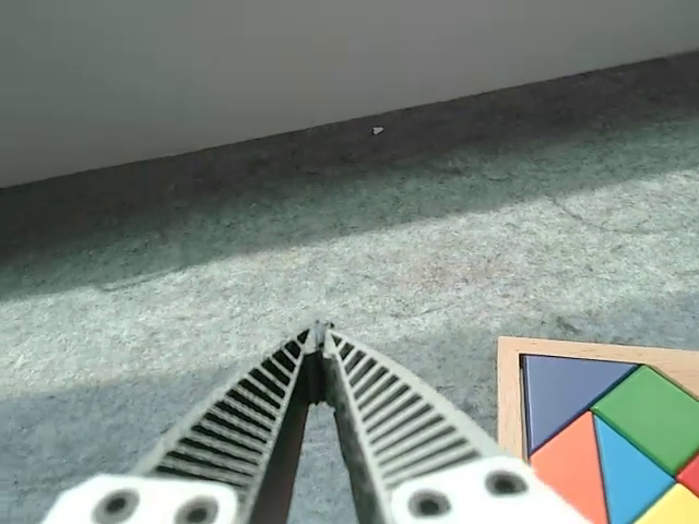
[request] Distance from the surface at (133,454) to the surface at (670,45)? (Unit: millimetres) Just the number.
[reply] 504
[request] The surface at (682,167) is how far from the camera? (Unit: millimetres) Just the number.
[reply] 320
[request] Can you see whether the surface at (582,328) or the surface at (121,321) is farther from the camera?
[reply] surface at (121,321)
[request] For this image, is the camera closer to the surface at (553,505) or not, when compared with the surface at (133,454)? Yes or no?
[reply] Yes
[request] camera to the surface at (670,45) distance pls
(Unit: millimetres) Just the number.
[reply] 422
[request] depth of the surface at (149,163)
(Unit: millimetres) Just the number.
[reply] 430
